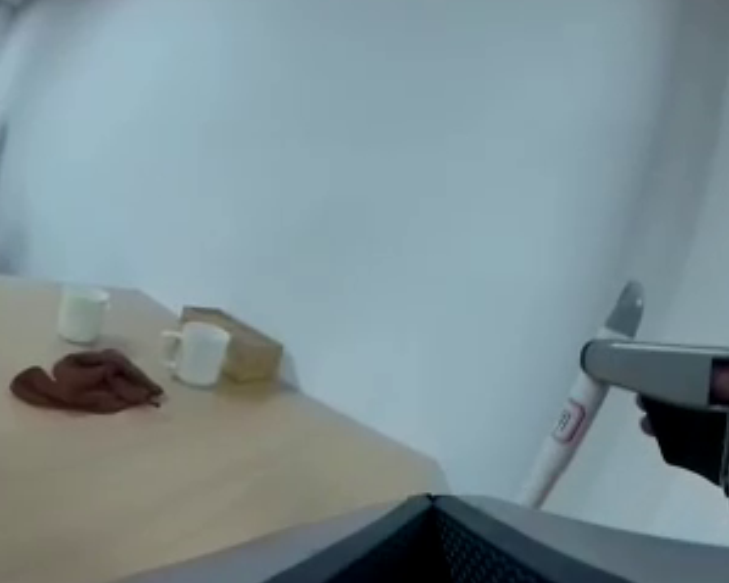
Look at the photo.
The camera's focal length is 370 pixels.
Question: Work out how far the surface at (169, 28) is from the camera's viewpoint.
(A) 125.3 cm (B) 85.8 cm
Answer: (A) 125.3 cm

Question: Is the distance from the camera to the surface at (393, 52) smaller than the distance from the camera to the surface at (671, 393)?
(A) Yes (B) No
Answer: (B) No

Question: I want to know how far the surface at (266, 240) is from the camera.
(A) 92.6 cm (B) 159.7 cm
Answer: (A) 92.6 cm

Question: For the log: distance between the surface at (359, 93) and the surface at (393, 52)?
(A) 13.8 cm (B) 8.0 cm
Answer: (A) 13.8 cm

Question: Please tell me the depth of the surface at (318, 106) as seen from the camera.
(A) 169.4 cm (B) 592.5 cm (C) 316.8 cm (D) 90.6 cm
Answer: (D) 90.6 cm

